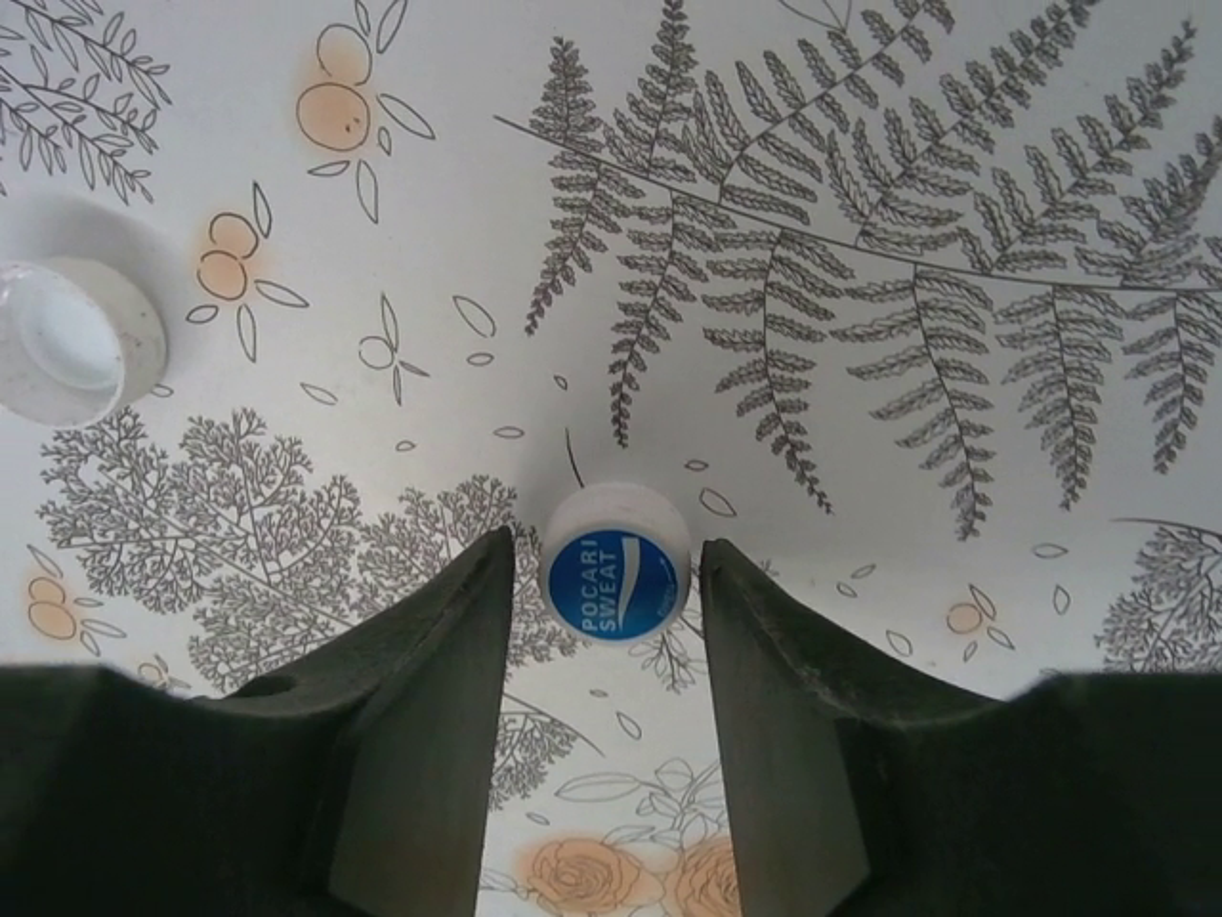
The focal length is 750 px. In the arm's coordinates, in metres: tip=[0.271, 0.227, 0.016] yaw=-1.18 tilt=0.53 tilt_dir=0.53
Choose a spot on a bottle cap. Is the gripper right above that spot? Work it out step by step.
Bottle cap: at (617, 543)
Where the gripper would land: (605, 552)
Offset right in the image ≈ 0.003 m
Offset up in the image ≈ 0.007 m
Image right, in the arm's axes = (cos(yaw), sin(yaw)) = (cos(-1.18), sin(-1.18)) = (0.381, -0.925)
Image up, in the arm's axes = (-sin(yaw), cos(yaw)) = (0.925, 0.381)
Move = offset right * image right + offset up * image up = 0.003 * (0.381, -0.925) + 0.007 * (0.925, 0.381) = (0.008, 0.000) m
Target = tip + move = (0.271, 0.227) + (0.008, 0.000) = (0.279, 0.227) m
Length of the move = sqrt(0.008^2 + 0.000^2) = 0.008 m
Lined up (within 0.02 m)? 0.008 < 0.02, so yes
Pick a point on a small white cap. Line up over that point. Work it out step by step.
Small white cap: at (83, 335)
Where the gripper would land: (605, 552)
Offset right in the image ≈ -0.097 m
Offset up in the image ≈ 0.042 m
Image right, in the arm's axes = (cos(yaw), sin(yaw)) = (cos(-1.18), sin(-1.18)) = (0.381, -0.925)
Image up, in the arm's axes = (-sin(yaw), cos(yaw)) = (0.925, 0.381)
Move = offset right * image right + offset up * image up = -0.097 * (0.381, -0.925) + 0.042 * (0.925, 0.381) = (0.002, 0.106) m
Target = tip + move = (0.271, 0.227) + (0.002, 0.106) = (0.273, 0.333) m
Length of the move = sqrt(0.002^2 + 0.106^2) = 0.106 m
Already lined up (within 0.02 m)? 0.106 >= 0.02, so no
